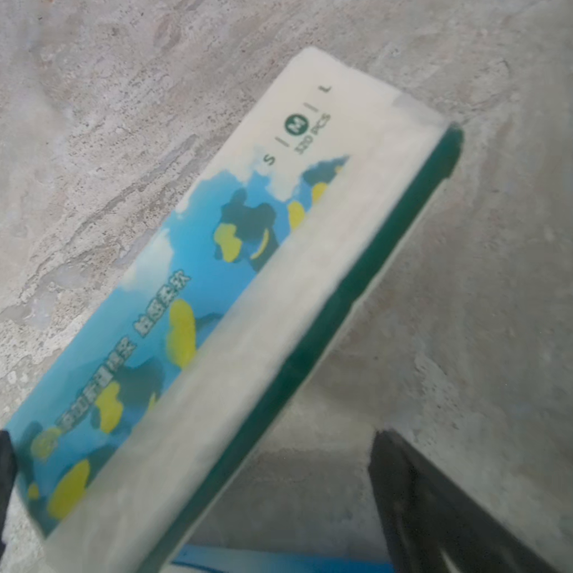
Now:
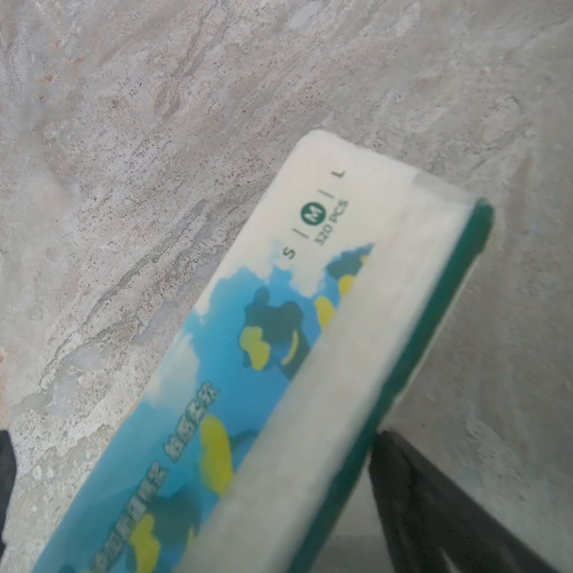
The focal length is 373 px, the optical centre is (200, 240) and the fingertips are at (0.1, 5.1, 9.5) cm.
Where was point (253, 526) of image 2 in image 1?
[209, 395]
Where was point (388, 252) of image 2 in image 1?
[362, 164]
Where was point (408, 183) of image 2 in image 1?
[390, 103]
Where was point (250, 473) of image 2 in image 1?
[211, 350]
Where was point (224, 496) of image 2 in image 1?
[185, 369]
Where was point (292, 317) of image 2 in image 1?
[266, 217]
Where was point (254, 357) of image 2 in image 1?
[225, 250]
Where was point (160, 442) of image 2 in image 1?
[130, 320]
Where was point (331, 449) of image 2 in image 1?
[288, 334]
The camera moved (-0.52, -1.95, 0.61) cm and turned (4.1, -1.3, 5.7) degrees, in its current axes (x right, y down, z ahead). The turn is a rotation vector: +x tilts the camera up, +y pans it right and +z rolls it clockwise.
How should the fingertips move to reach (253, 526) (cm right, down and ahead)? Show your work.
Match in image 1: (209, 395)
Lens distortion: small
Without the rotation = (209, 395) rotated by (-4.1, 1.3, -5.7) degrees = (235, 425)
Shift in y = 425 - 526 = -101 px
Pixels from centre = 425 - 240 = 185 px
Depth = (focal length · move down - pixels from centre · move ahead) / shift = (373 · (-1.95) - 185 · 0.61) / (-101) = (-727.35 - 112.85) / (-101) = -840.2 / (-101) = 8.3 cm
Right of the camera ≈ 1.2 cm
Down from the camera ≈ 6.0 cm
From the fingertips = (right, down, depth) - fingertips = (1.2, 6.0, 8.3) - (0.1, 5.1, 9.5) = (1.1, 0.9, -1.2) cm
Would the fingertips close on that exact spot? yes
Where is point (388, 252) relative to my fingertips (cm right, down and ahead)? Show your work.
Match in image 1: (362, 164)
Lens distortion: small, but non-square pixels can throw off triangulation
Depth ≈ 9.7 cm
Right of the camera = (x - centre x) · depth / focal length = (388 - 200) · 9.7 / 373 = 4.9 cm
Down from the camera = (y - centre y) · depth / focal length = (252 - 240) · 9.7 / 373 = 0.3 cm
From the fingertips = (right, down, depth) - fingertips = (4.9, 0.3, 9.7) - (0.1, 5.1, 9.5) = (4.8, -4.8, 0.2) cm
Would the fingertips close on that exact spot? no
